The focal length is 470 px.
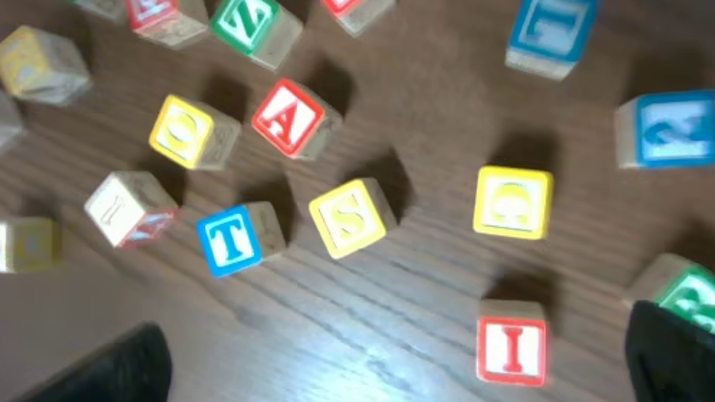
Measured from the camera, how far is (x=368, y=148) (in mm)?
249

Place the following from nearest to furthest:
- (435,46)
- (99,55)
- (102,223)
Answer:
1. (435,46)
2. (102,223)
3. (99,55)

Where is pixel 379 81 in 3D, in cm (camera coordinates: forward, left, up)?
(24.6, -1.2, 6.4)

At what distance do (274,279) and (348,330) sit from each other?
0.051m

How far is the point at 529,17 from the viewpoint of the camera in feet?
0.639

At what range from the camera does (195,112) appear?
9.58 inches

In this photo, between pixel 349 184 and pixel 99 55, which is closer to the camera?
pixel 349 184

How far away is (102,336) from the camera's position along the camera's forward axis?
1.003ft

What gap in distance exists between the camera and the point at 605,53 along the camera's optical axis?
0.213 metres

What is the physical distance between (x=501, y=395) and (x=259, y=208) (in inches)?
6.23

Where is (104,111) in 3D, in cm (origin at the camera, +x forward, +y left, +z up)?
(29.7, 15.7, 5.6)

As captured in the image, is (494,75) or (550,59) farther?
(494,75)

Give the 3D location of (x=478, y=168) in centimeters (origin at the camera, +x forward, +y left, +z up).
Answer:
(23.3, -6.2, 1.7)

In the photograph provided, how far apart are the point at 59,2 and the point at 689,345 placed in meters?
0.368

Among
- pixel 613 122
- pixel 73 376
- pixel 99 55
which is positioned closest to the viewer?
pixel 73 376

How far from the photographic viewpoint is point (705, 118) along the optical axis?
178 millimetres

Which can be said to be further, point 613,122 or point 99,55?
point 99,55

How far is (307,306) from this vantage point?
0.264 meters

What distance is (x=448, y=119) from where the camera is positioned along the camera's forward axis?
23.6cm

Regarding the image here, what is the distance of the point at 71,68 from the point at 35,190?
8.7 centimetres

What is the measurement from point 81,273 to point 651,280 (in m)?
0.326

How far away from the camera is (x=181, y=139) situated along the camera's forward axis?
0.247m

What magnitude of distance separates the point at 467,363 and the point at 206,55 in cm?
22.6
